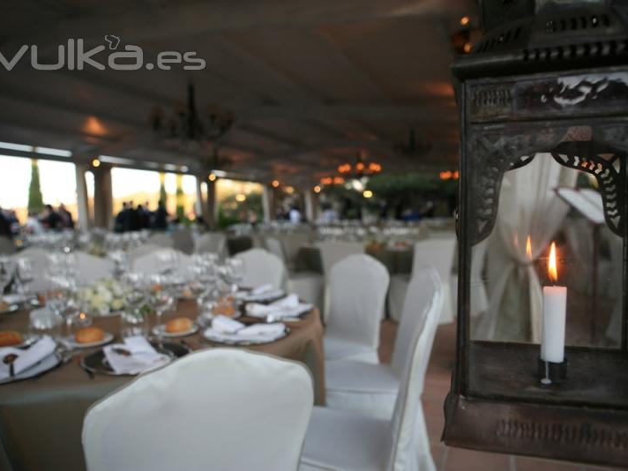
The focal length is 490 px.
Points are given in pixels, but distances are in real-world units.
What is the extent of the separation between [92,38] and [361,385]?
245 inches

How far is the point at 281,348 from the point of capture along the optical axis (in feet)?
6.34

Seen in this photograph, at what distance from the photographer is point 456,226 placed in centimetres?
59

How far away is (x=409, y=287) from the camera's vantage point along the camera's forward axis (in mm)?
2483

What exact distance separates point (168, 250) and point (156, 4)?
421 cm

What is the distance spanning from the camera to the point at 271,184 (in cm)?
2732

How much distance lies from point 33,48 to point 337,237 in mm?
5023

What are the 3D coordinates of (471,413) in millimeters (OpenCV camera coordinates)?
(182, 206, 568)

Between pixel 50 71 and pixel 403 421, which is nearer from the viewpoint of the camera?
pixel 403 421

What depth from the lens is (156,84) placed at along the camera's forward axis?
33.4 ft

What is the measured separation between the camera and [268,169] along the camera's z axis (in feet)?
82.0

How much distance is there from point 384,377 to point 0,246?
5.62 meters

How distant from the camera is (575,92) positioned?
497 millimetres

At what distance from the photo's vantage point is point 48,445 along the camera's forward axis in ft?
4.85

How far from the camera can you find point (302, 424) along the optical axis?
3.84 ft

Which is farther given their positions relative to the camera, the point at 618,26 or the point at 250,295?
the point at 250,295

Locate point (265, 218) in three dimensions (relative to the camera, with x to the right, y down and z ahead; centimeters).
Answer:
(-277, -99, 2810)

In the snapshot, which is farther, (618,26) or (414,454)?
(414,454)

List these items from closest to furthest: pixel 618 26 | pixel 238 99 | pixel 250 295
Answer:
pixel 618 26 → pixel 250 295 → pixel 238 99

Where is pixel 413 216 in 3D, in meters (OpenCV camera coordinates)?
(3.89, -0.74, 19.22)

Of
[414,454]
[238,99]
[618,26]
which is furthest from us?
[238,99]

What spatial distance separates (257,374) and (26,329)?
5.71 feet

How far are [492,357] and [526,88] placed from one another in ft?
1.27
